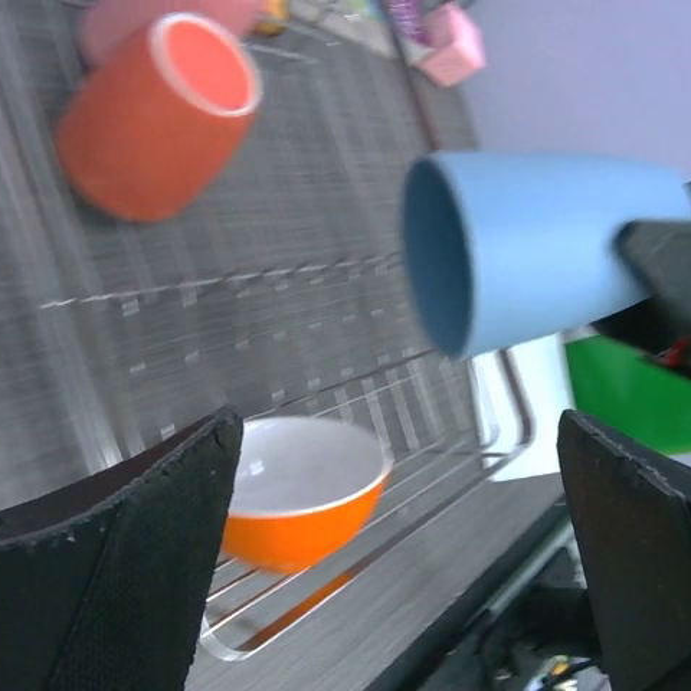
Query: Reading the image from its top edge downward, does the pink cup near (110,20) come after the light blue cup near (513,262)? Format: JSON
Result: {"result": "no"}
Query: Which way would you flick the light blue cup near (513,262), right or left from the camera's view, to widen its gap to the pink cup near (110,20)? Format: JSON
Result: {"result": "right"}
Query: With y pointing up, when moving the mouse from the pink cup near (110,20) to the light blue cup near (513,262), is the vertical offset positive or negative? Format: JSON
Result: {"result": "negative"}
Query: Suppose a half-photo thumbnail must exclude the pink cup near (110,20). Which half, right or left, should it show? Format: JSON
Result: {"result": "right"}
